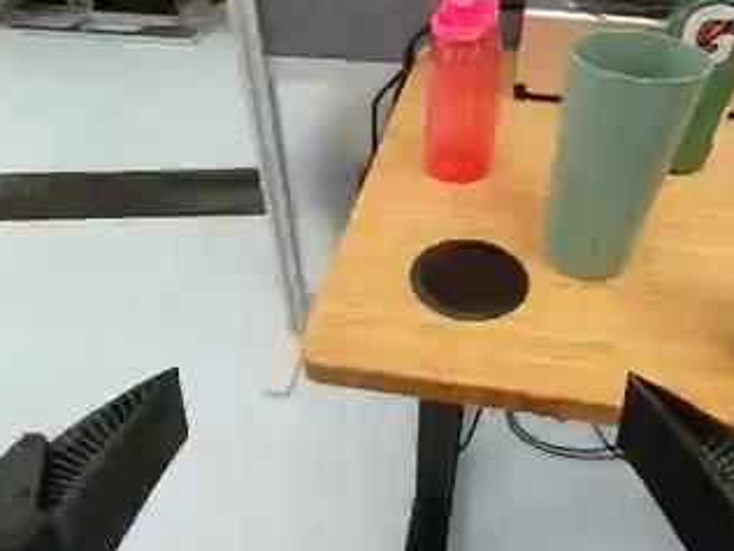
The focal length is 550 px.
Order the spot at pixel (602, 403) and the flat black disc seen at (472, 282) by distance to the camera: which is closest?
The spot at pixel (602, 403).
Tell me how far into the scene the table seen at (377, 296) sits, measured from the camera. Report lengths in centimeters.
42.7 centimeters.
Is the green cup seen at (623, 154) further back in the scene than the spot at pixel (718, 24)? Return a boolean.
False
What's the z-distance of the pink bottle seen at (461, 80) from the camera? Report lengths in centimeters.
46.9 centimeters.
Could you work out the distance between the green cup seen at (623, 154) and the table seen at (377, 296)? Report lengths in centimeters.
20.1 centimeters.
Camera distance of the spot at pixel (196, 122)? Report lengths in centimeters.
212.5 centimeters.
